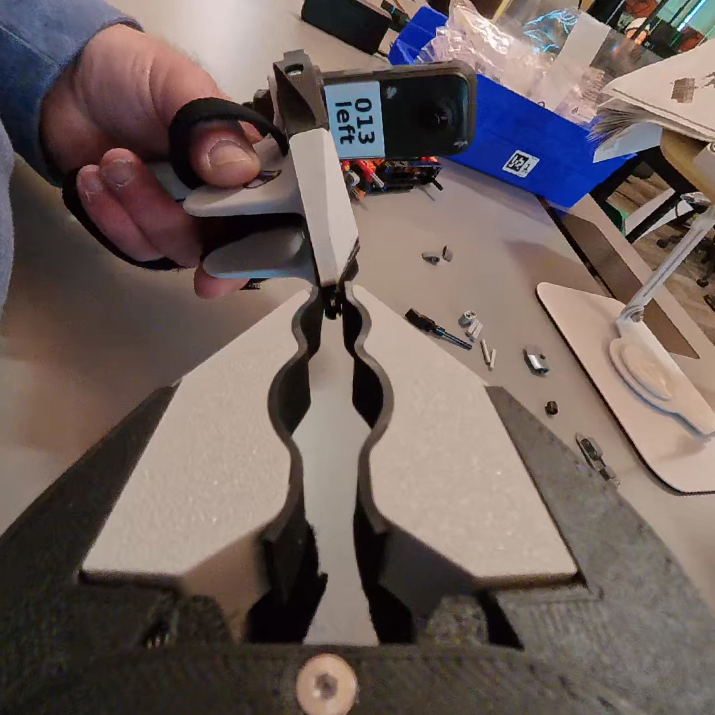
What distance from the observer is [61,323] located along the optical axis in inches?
9.29

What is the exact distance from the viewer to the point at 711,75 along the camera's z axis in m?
0.47

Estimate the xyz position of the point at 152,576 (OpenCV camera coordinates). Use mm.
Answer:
(-26, 27, 63)

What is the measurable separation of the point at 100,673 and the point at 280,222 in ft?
0.62

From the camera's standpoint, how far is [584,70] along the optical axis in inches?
22.69

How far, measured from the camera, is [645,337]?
1.829ft

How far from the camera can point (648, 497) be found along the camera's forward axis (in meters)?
0.38

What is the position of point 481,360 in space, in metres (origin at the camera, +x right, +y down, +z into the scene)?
(0.092, 0.000, 0.391)

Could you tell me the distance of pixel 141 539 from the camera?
67mm

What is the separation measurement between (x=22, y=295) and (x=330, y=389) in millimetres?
165

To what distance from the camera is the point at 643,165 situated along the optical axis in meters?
2.76

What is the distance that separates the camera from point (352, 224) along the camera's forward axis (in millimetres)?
168

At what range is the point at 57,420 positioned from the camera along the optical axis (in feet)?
0.68

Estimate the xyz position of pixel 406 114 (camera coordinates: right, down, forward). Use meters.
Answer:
(0.024, -0.128, 0.260)
